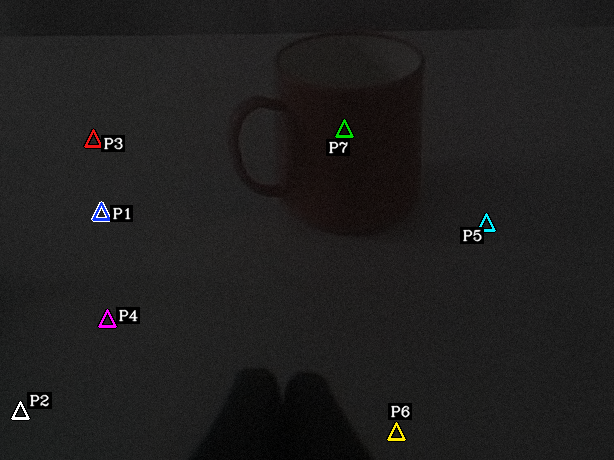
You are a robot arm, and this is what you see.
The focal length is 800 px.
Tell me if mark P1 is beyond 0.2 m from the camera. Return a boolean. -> True
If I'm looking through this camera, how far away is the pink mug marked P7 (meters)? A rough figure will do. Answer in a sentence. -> The pink mug marked P7 sits 0.41 m from the camera.
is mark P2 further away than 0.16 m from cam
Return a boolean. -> True
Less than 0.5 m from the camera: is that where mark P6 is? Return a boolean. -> True
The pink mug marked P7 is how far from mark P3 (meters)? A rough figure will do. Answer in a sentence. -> Between mark P3 and the pink mug marked P7, the distance is 0.22 m.
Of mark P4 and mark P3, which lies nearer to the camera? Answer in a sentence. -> Of mark P4 and mark P3, the camera is closer to mark P4.
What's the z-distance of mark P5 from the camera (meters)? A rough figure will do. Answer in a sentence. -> The scene depth at mark P5 is 0.46 m.
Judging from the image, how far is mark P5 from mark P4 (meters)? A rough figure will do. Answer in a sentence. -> The straight-line distance between mark P5 and mark P4 is 0.22 m.
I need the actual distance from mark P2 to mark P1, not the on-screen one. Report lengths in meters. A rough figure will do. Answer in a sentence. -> distance from mark P2 to mark P1 is roughly 0.16 m
